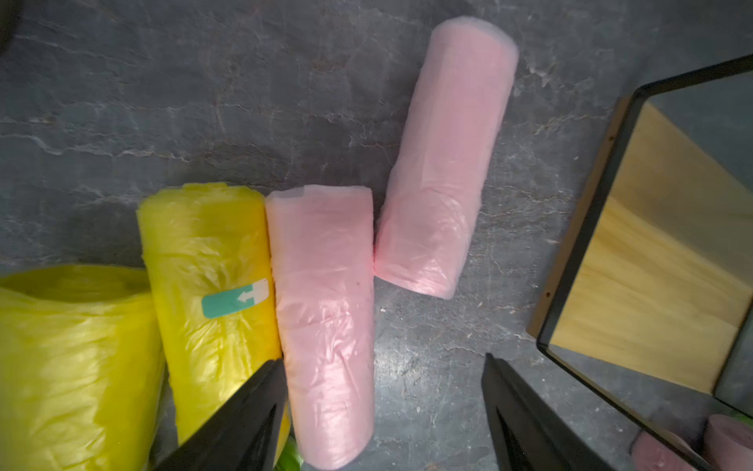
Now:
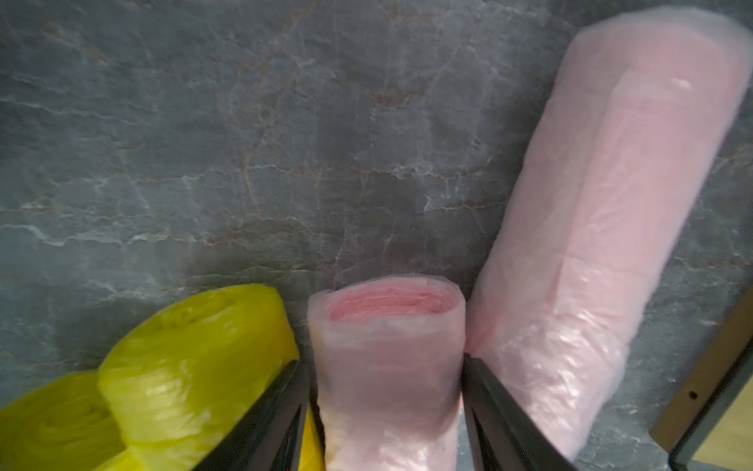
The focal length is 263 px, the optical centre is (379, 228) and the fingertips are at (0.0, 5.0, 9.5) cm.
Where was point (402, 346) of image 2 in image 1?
[327, 202]
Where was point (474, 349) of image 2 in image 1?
[381, 231]
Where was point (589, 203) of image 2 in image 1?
[436, 121]
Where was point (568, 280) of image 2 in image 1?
[427, 167]
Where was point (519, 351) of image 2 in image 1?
[405, 217]
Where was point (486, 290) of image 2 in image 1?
[388, 190]
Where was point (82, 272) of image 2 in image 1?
[75, 178]
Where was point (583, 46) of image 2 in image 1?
[433, 38]
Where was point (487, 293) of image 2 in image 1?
[388, 191]
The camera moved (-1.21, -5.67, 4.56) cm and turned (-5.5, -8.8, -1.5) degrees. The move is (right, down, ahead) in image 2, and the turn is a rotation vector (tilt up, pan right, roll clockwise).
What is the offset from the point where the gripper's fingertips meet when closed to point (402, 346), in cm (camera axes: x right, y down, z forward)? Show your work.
Match in image 1: (327, 202)
Lens distortion: small
Corrected for the turn = (327, 202) rotated by (5.5, 8.8, 1.5) degrees = (369, 176)
Disparity in y = 176 - 346 = -170 px
Pixels from centre = 176 - 228 = -52 px
Depth = (focal length * move down - pixels from centre * move ahead) / disparity = (263 * (-5.67) - (-52) * 4.56) / (-170) = (-1491.21 - (-237.12)) / (-170) = -1254.09 / (-170) = 7.4 cm
Right of the camera: about 0.6 cm
Down from the camera: about 3.1 cm
From the fingertips = (right, down, depth) - fingertips = (0.6, 3.1, 7.4) - (0.0, 5.0, 9.5) = (0.6, -1.9, -2.1) cm
Between the fingers? no
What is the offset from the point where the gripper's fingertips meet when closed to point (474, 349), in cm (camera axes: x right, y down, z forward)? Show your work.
Match in image 1: (381, 231)
Lens distortion: small
Corrected for the turn = (381, 231) rotated by (5.5, 8.8, 1.5) degrees = (422, 206)
Disparity in y = 206 - 349 = -143 px
Pixels from centre = 206 - 228 = -22 px
Depth = (focal length * move down - pixels from centre * move ahead) / disparity = (263 * (-5.67) - (-22) * 4.56) / (-143) = (-1491.21 - (-100.32)) / (-143) = -1390.89 / (-143) = 9.7 cm
Right of the camera: about 3.5 cm
Down from the camera: about 4.2 cm
From the fingertips = (right, down, depth) - fingertips = (3.5, 4.2, 9.7) - (0.0, 5.0, 9.5) = (3.5, -0.8, 0.2) cm
Between the fingers? maybe
